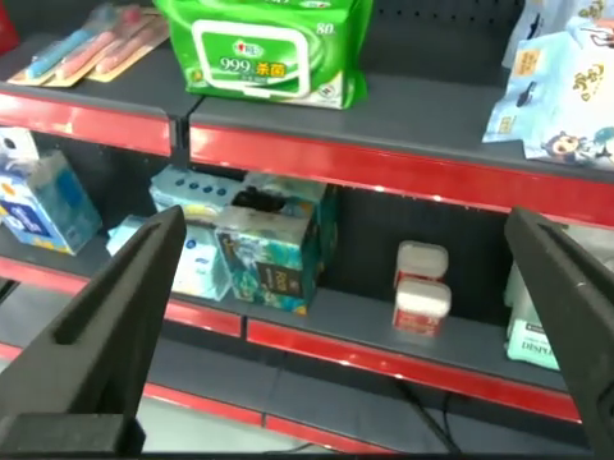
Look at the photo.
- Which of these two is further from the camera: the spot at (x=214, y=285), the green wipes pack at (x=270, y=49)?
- the spot at (x=214, y=285)
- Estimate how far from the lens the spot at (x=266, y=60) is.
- approximately 402 millimeters
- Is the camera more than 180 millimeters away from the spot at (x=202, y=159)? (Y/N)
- Y
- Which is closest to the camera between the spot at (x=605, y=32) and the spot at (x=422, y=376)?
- the spot at (x=605, y=32)
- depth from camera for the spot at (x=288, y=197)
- approximately 634 millimeters
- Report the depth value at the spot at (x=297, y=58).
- approximately 394 millimeters
